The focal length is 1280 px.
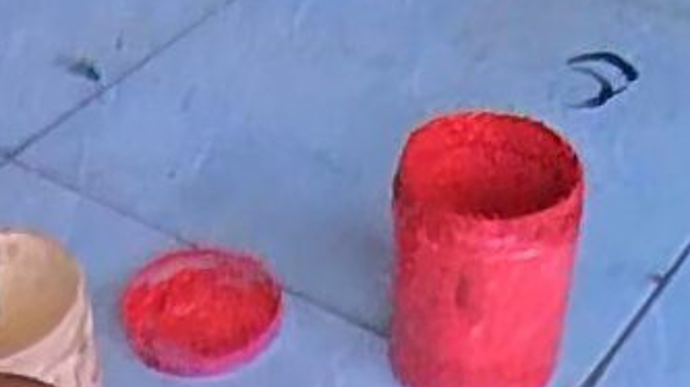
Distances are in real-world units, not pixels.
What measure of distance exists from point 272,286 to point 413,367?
0.096m

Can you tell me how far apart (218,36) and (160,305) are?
26.2 cm

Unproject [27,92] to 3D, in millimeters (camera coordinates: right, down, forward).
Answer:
(-226, -73, 902)

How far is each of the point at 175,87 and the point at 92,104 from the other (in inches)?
2.34

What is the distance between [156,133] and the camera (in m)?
0.840

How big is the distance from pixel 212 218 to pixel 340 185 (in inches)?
3.25

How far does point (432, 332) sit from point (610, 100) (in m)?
0.304

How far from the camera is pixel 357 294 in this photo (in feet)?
2.419

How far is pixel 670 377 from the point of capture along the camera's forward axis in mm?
673

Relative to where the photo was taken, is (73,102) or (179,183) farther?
(73,102)

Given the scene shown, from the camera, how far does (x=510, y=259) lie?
58.8 centimetres

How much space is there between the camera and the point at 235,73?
867 mm

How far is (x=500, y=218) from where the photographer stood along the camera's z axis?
0.588 m

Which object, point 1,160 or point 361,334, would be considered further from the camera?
point 1,160

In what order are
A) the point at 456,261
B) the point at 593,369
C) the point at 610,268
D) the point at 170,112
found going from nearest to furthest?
1. the point at 456,261
2. the point at 593,369
3. the point at 610,268
4. the point at 170,112

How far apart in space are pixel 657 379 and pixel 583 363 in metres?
0.039

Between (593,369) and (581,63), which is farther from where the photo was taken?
(581,63)

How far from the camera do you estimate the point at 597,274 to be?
0.758 m

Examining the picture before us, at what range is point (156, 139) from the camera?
2.721 ft

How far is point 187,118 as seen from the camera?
0.855 meters

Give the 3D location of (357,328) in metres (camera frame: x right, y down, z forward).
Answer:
(0.007, 0.075, 0.719)

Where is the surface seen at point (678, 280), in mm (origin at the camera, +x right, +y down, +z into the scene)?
(185, 49, 736)

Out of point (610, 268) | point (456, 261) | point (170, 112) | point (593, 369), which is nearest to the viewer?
point (456, 261)
